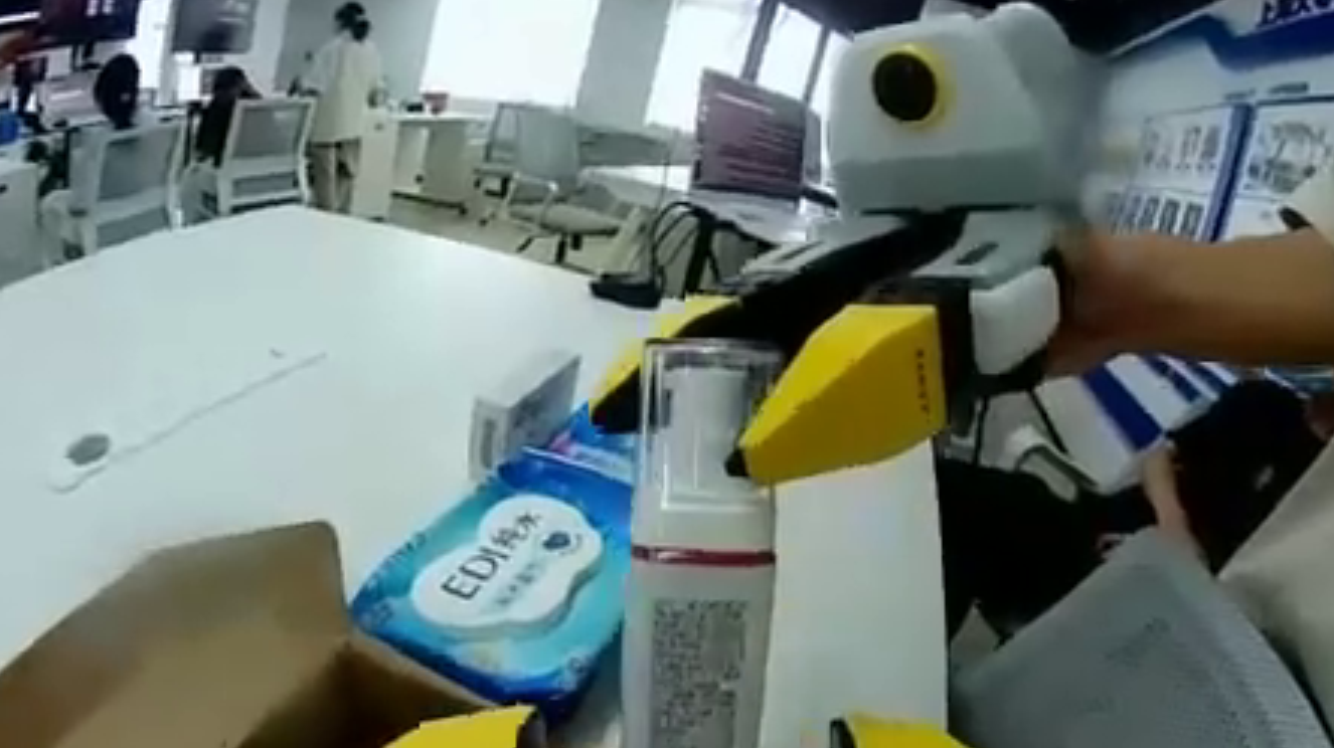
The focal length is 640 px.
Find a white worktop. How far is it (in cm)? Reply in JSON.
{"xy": [149, 408], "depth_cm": 37.7}
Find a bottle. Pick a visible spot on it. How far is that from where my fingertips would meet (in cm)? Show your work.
Where the fingertips would meet: at (678, 671), depth ≈ 12.4 cm
Bottle: at (692, 619), depth ≈ 11.0 cm
Ahead = object depth − fingertip depth = 11.0 − 12.4 = -1.4 cm
Right of the fingertips ≈ 0.3 cm
Down from the fingertips ≈ -1.6 cm
Straight-line distance = √(ahead² + right² + down²) = √((-1.4)² + 0.3² + (-1.6)²) = 2.1 cm
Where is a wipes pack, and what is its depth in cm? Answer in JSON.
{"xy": [490, 580], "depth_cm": 28.3}
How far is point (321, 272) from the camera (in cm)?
70.9
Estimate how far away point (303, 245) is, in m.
0.80
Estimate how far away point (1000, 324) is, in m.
0.13
